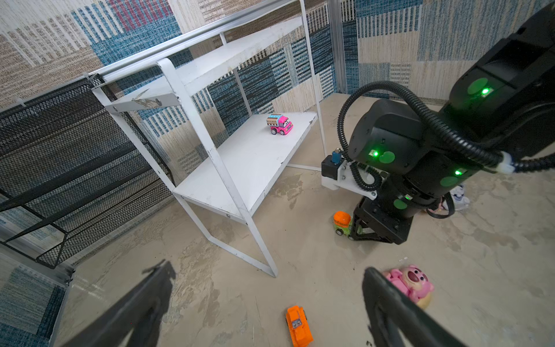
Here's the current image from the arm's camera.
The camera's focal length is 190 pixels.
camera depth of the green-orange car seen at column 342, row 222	36 cm
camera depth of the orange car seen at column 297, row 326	28 cm
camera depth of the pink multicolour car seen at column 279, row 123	40 cm
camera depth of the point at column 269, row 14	64 cm
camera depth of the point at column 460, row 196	34 cm
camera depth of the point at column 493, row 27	46 cm
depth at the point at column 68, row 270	58 cm
